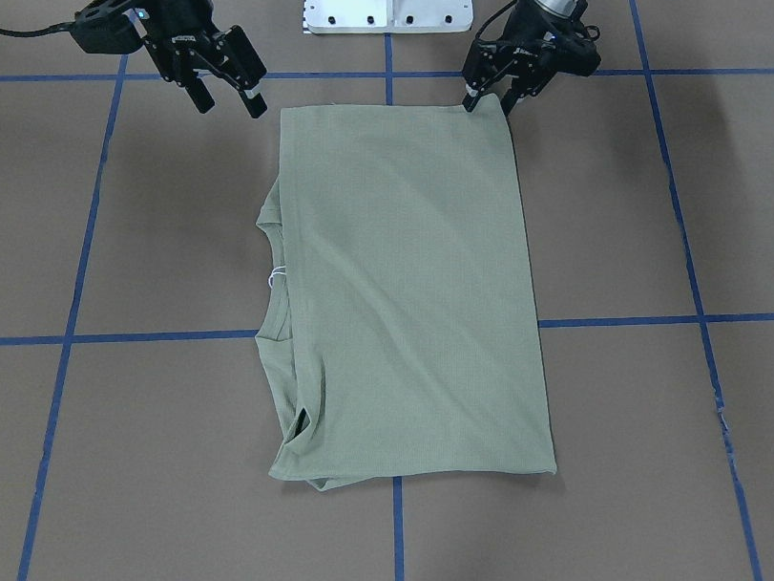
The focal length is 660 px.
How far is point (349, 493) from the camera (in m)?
0.75
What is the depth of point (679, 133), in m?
0.98
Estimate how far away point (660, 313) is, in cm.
85.4
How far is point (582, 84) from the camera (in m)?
1.01
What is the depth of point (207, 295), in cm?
84.2
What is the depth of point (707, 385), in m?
0.82
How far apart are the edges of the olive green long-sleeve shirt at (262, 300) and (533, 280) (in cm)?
35.0
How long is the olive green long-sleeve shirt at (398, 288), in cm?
51.3
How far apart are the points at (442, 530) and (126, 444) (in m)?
0.38
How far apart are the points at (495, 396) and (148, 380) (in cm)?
41.6
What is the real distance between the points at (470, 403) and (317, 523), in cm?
21.5
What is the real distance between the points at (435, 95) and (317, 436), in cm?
51.5
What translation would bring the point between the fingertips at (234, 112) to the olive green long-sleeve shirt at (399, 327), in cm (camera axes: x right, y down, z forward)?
19.3, 25.8, 3.0
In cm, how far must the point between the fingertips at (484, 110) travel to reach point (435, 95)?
8.3
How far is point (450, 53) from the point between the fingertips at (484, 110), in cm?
13.0
